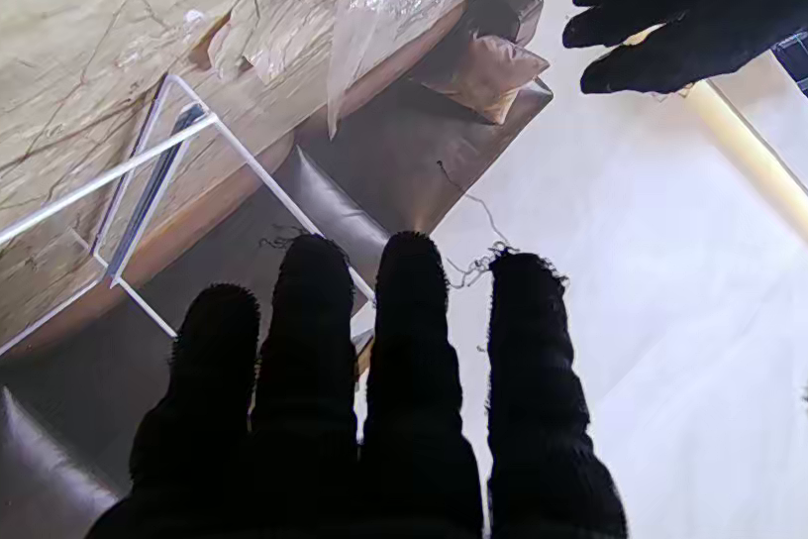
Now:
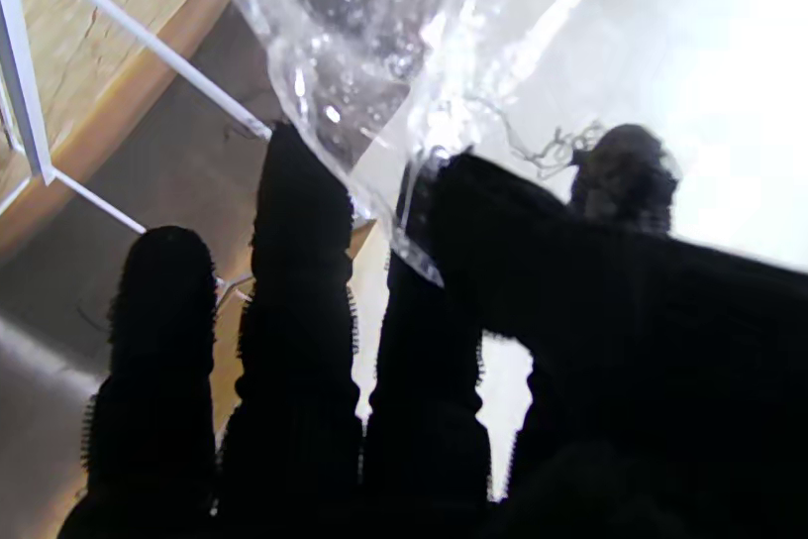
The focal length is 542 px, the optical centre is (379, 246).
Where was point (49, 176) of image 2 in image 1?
[114, 280]
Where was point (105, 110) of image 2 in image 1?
[156, 240]
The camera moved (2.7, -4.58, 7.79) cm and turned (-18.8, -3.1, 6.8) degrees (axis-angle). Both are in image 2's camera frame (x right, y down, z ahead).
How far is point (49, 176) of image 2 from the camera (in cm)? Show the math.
Same point in image 1: (114, 280)
Lens distortion: small
Corrected for the turn = (114, 280) rotated by (18.8, 3.1, -6.8) degrees = (139, 131)
Parallax in x = 139 - 49 = 90 px
Pixels from centre = 139 - 379 = -240 px
Depth = (focal length * move right - pixels from centre * move ahead) / parallax = (542 * 2.7 - (-240) * 7.79) / 90 = (1463.4 - (-1869.6)) / 90 = 3333 / 90 = 37.0 cm
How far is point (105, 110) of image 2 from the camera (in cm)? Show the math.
Same point in image 1: (156, 240)
Lens distortion: small
Corrected for the turn = (156, 240) rotated by (18.8, 3.1, -6.8) degrees = (169, 84)
Parallax in x = 169 - 105 = 64 px
Pixels from centre = 169 - 379 = -210 px
Depth = (focal length * move right - pixels from centre * move ahead) / parallax = (542 * 2.7 - (-210) * 7.79) / 64 = (1463.4 - (-1635.9)) / 64 = 3099.3 / 64 = 48.4 cm
